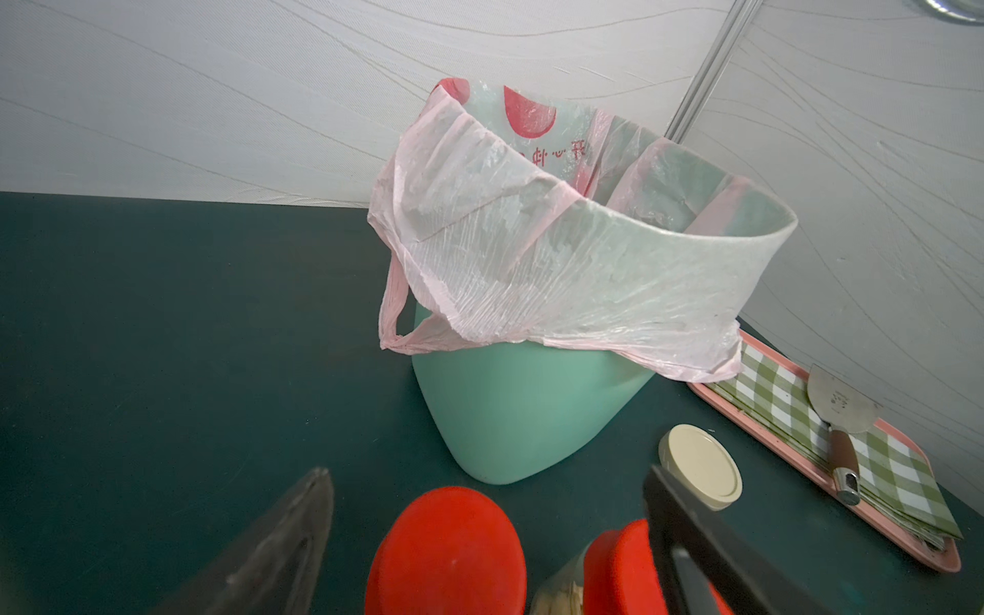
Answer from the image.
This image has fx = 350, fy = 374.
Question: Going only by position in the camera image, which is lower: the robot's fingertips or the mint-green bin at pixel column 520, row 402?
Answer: The robot's fingertips.

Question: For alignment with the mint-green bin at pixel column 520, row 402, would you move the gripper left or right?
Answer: Right.

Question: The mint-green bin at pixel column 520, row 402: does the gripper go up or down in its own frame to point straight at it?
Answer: Down.

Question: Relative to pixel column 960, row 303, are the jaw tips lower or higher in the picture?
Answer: Lower.

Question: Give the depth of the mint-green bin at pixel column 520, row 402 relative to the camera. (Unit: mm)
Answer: 226 millimeters.

